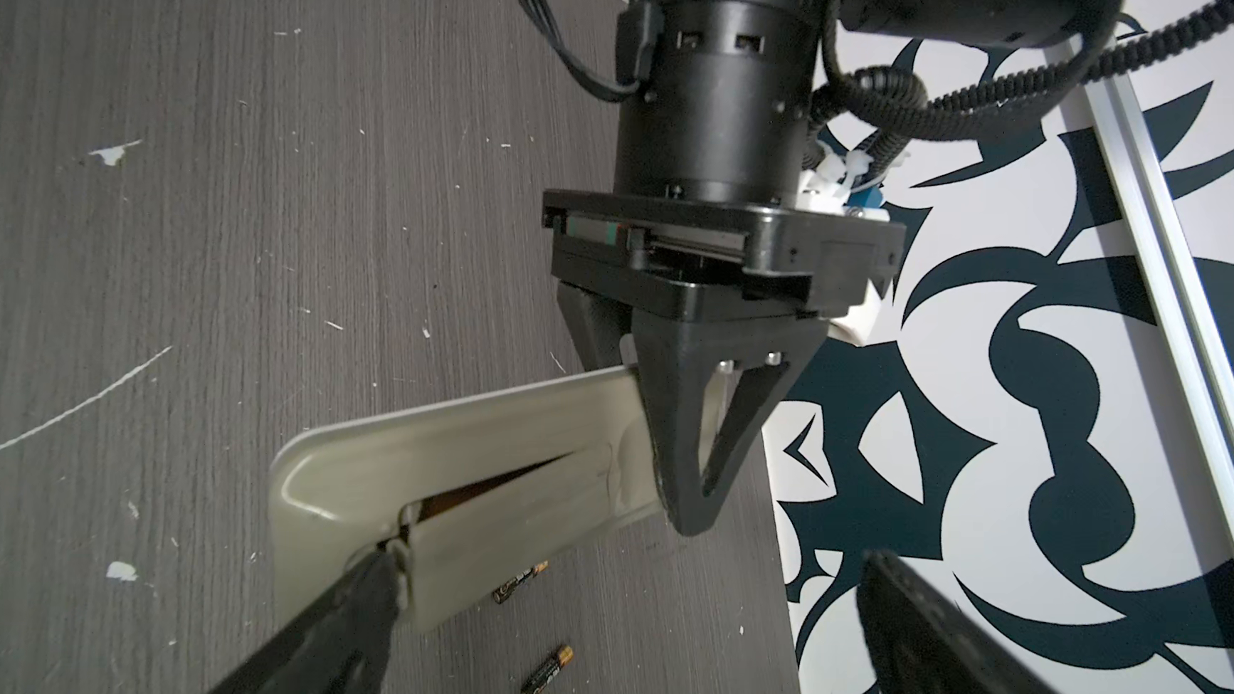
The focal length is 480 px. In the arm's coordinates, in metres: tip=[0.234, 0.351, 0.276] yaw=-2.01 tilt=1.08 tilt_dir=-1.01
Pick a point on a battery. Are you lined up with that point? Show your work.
Battery: pixel (558, 660)
Where the gripper would land if it went straight down: (514, 561)
Gap right in the image ≈ 0.188 m
Gap up in the image ≈ -0.090 m
Image right, in the arm's axes = (cos(yaw), sin(yaw)) = (cos(-2.01), sin(-2.01)) = (-0.425, -0.905)
Image up, in the arm's axes = (-sin(yaw), cos(yaw)) = (0.905, -0.425)
Move = gap right · image right + gap up · image up = 0.188 · (-0.425, -0.905) + (-0.090) · (0.905, -0.425) = (-0.161, -0.132) m
Goal = tip + move = (0.234, 0.351) + (-0.161, -0.132) = (0.073, 0.219) m
Length of the move = √((-0.161)² + (-0.132)²) = 0.208 m
Lined up (within 0.02 m)? 0.208 ≥ 0.02, so no
